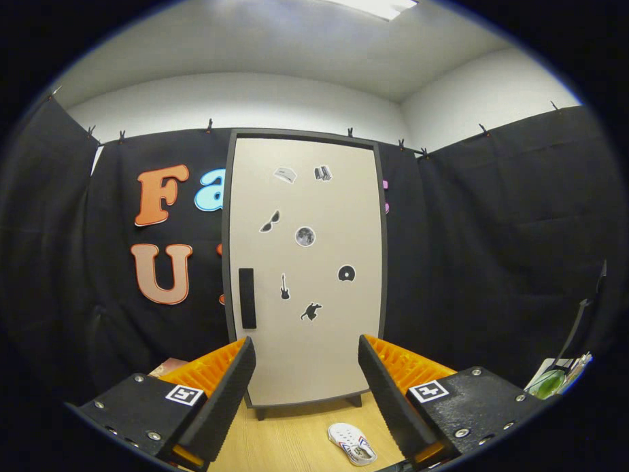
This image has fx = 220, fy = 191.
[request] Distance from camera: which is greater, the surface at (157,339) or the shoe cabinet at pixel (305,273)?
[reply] the surface at (157,339)
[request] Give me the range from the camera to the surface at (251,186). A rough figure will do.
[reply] 461mm
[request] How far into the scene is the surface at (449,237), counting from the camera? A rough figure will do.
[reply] 1210mm
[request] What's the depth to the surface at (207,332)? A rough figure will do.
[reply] 874mm
